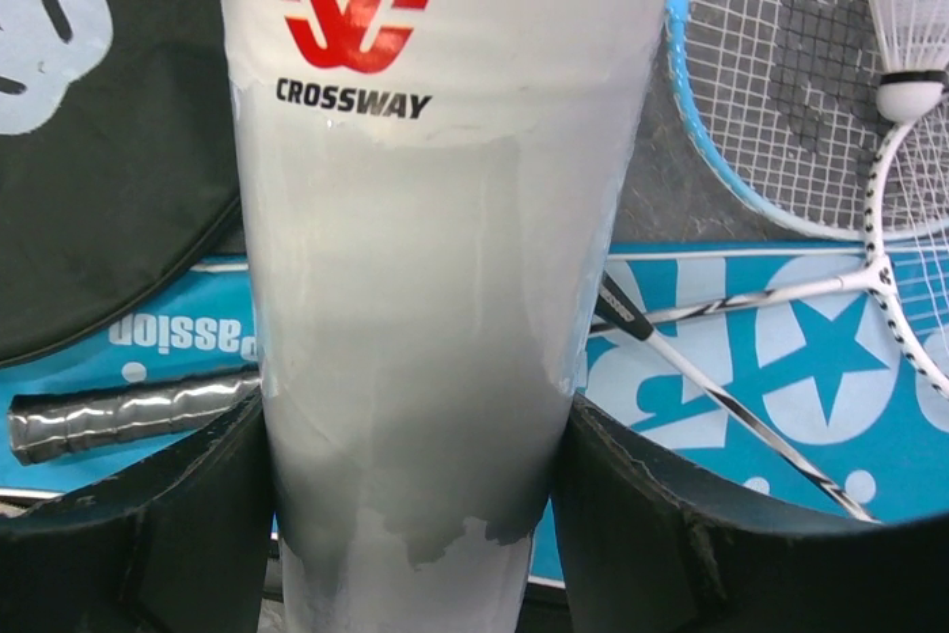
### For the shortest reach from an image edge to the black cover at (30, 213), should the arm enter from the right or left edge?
left

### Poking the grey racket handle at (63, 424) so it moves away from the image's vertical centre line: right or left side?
right

